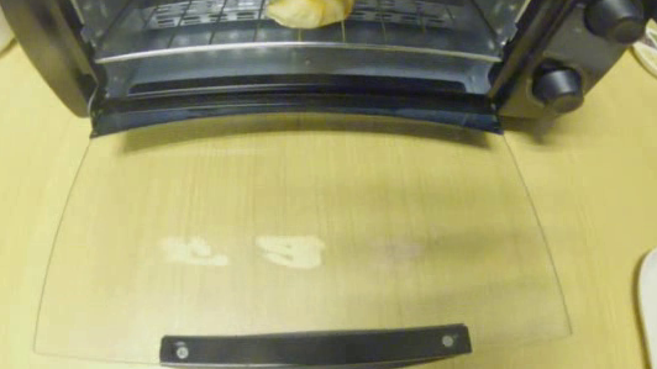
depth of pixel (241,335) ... 7.6 in
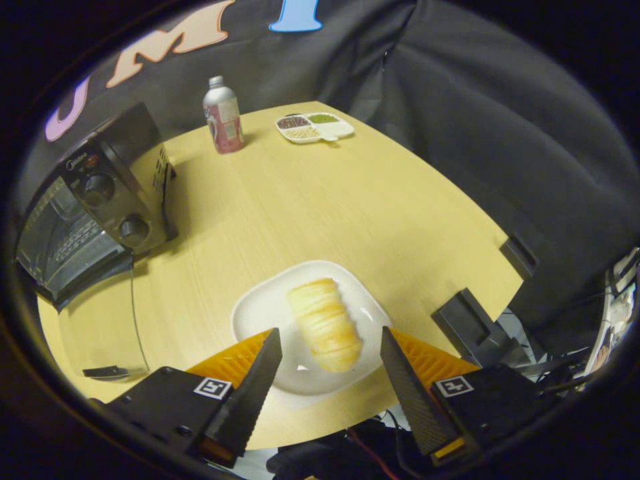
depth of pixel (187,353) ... 7.0 in
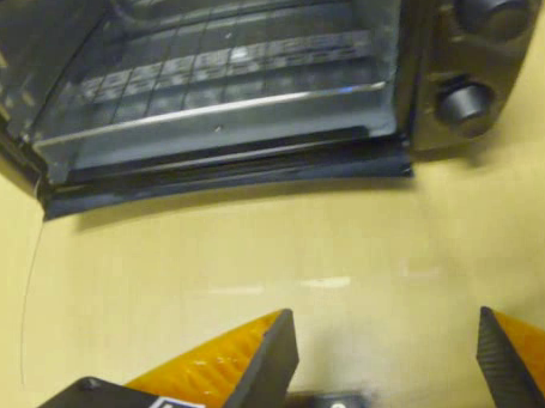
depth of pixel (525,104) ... 10.7 in
